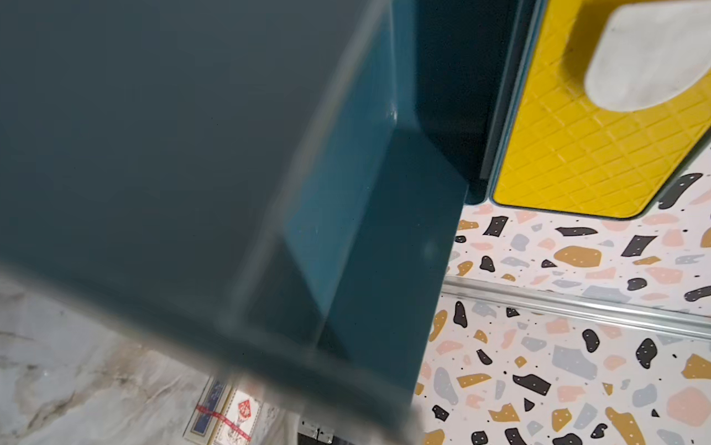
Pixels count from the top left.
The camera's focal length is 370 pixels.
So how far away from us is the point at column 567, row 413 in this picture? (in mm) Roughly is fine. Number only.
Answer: 641
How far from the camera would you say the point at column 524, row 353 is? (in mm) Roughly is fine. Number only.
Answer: 693
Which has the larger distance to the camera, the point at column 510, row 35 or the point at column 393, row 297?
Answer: point at column 393, row 297
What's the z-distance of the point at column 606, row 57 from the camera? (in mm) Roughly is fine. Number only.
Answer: 141
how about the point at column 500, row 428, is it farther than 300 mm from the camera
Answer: Yes
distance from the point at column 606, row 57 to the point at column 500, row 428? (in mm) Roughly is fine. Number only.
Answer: 642
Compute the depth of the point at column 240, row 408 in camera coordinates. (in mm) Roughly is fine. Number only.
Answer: 236
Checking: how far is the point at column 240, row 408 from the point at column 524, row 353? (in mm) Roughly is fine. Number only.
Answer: 604
